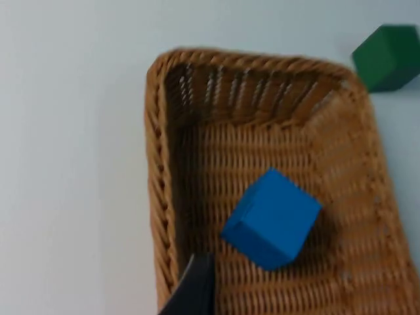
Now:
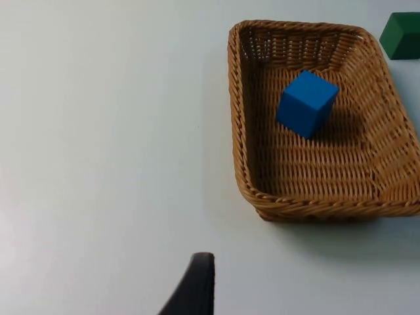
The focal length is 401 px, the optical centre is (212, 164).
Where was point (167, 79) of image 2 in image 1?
[32, 151]
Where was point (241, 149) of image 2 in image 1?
out of view
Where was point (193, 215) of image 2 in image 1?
out of view
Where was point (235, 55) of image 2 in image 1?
[158, 138]
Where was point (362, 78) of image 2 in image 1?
[339, 155]
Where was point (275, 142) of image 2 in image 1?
[222, 278]
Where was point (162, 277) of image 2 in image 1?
out of view
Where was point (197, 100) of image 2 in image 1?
[92, 195]
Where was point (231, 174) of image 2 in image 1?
out of view
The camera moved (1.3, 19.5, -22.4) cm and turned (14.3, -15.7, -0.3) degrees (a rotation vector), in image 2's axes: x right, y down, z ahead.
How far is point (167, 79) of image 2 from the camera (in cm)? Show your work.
In image 1: (32, 151)
Lens distortion: small
With the camera's turn undone = (32, 151) rotated by (-14.3, 15.7, 0.3) degrees = (150, 249)
Disparity in y = 249 − 79 = 170 px
Pixels from centre = 249 − 164 = 85 px
Depth = (focal length × move down − pixels from centre × move ahead) / disparity = (401 × 19.5 − 85 × (-22.4)) / 170 = (7819.5 − (-1904)) / 170 = 9723.5 / 170 = 57.2 cm
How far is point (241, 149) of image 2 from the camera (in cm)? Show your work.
In image 1: out of view, so can't triangulate
Depth by eye ≈ 42.1 cm
